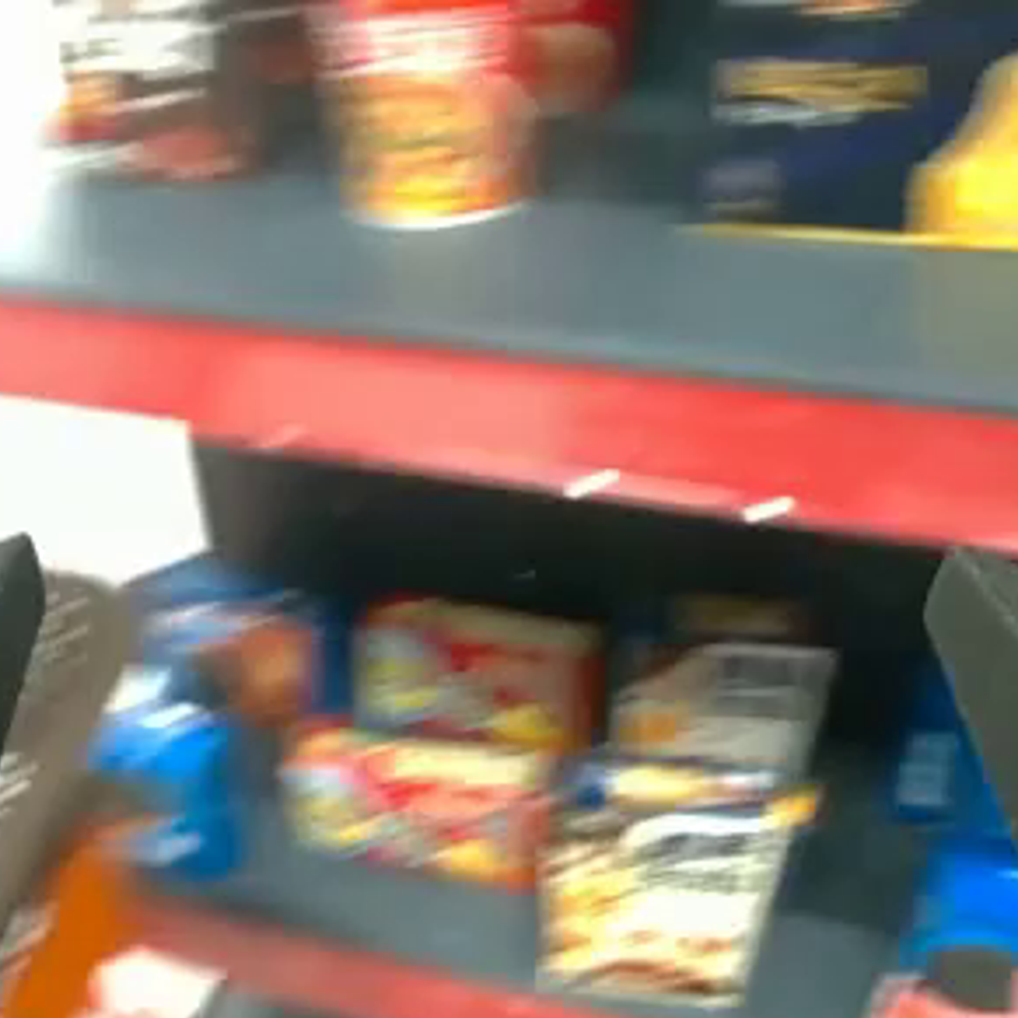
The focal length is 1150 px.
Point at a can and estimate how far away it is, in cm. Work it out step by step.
Pixel: (432, 103)
Edges: (337, 121), (524, 91)
Apparent size = sqrt((524 - 337)**2 + (121 - 91)**2) = 189 px
Real size ~ 7.0 cm
Depth = focal length * real size / apparent size = 1150 * 7.0 / 189 = 42.6 cm
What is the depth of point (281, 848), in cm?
64.1
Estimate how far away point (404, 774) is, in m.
0.594
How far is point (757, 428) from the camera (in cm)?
35.9
